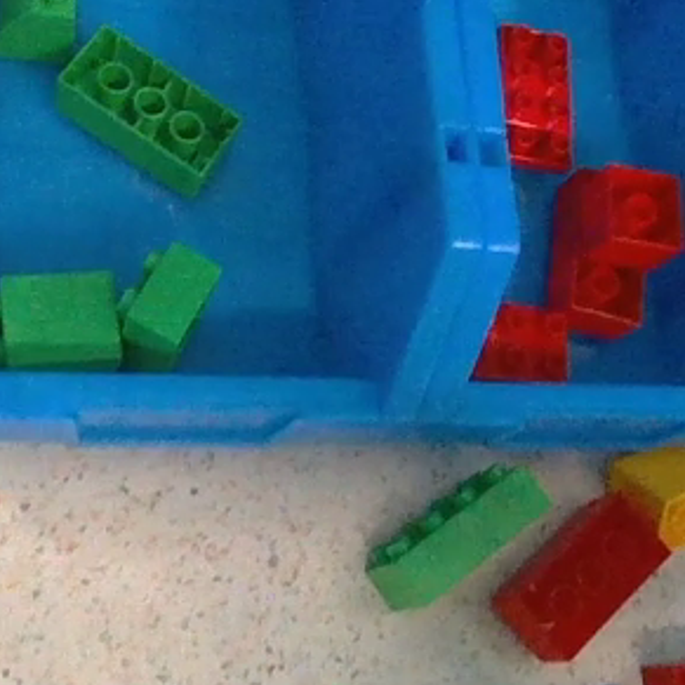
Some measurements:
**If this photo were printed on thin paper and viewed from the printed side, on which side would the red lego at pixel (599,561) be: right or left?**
Right.

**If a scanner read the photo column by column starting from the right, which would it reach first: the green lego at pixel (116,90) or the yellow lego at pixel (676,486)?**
The yellow lego.

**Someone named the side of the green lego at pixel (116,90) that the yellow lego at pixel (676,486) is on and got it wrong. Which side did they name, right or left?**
Left.

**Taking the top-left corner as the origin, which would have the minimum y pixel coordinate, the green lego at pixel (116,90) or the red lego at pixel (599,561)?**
The green lego.

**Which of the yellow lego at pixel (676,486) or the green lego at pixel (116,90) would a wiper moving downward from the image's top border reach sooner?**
The green lego.

